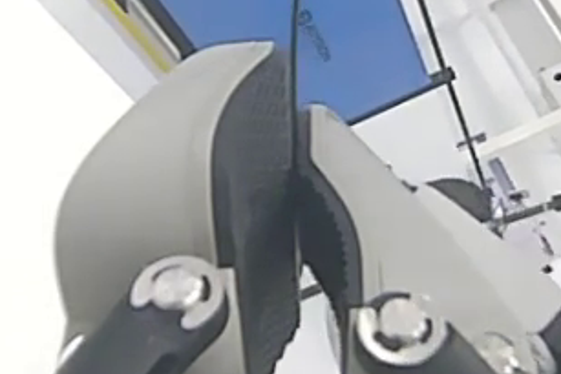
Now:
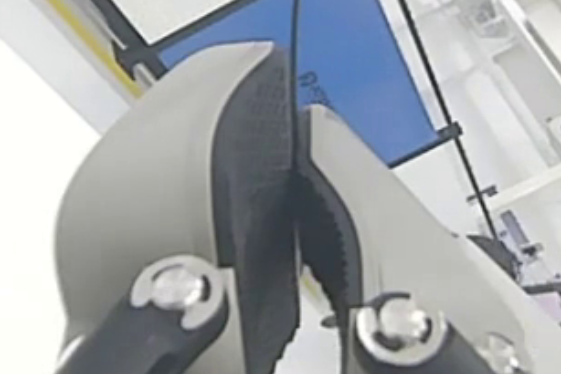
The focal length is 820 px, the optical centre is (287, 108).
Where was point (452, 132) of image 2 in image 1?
[445, 77]
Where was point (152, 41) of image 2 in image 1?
out of view
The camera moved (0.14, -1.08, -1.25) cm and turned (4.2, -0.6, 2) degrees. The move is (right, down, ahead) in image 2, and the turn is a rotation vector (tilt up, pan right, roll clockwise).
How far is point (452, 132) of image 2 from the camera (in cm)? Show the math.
Match in image 1: (445, 77)
Lens distortion: small
Corrected for the turn = (445, 77) rotated by (-4.2, 0.6, -2) degrees = (454, 131)
Disparity in x = 454 - 452 = 2 px, too small to triangulate
Depth by eye ≈ 347.9 cm
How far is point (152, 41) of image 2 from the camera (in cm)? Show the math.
Match in image 1: out of view, so can't triangulate
Depth by eye ≈ 294.3 cm
